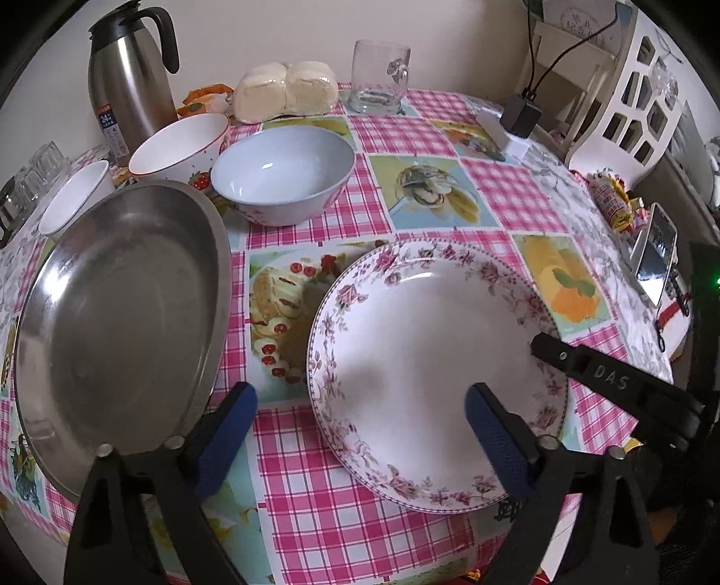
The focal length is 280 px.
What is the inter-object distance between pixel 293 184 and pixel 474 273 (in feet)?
0.566

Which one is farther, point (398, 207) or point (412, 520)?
point (398, 207)

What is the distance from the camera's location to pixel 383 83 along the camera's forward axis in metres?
0.295

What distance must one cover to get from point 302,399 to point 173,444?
10.2cm

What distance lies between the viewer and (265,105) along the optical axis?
28.4 cm

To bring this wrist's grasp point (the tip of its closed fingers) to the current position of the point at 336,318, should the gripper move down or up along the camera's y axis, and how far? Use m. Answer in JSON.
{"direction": "up", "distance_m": 0.029}

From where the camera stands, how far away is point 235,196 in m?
0.200

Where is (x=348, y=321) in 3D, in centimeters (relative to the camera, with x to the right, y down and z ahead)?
(-0.7, 0.8, 17.9)

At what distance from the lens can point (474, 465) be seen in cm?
13.8

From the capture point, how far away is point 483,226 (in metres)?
0.247

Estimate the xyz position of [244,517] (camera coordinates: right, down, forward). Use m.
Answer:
(-0.070, 0.127, 0.123)

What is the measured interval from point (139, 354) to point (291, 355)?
10.7 cm

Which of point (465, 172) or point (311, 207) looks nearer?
point (311, 207)

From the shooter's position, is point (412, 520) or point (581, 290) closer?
point (412, 520)

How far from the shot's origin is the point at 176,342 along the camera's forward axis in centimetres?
14.2

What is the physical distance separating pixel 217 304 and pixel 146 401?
0.084 meters

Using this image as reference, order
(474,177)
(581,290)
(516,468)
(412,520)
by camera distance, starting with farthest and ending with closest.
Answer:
(474,177) → (581,290) → (412,520) → (516,468)

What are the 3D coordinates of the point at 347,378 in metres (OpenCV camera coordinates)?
(-0.007, 0.042, 0.166)

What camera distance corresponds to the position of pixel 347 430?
147 mm

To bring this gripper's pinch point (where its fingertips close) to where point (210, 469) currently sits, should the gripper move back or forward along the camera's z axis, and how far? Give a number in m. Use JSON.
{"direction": "back", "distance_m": 0.063}

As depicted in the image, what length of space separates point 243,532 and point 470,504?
0.136 m

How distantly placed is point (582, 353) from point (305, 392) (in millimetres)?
165

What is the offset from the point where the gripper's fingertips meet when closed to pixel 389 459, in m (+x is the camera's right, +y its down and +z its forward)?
(0.018, 0.054, 0.015)

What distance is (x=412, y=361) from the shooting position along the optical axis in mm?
178

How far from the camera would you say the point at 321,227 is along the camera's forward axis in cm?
22.7

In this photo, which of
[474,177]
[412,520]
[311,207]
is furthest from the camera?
[474,177]

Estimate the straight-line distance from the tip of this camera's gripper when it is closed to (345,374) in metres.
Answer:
0.038
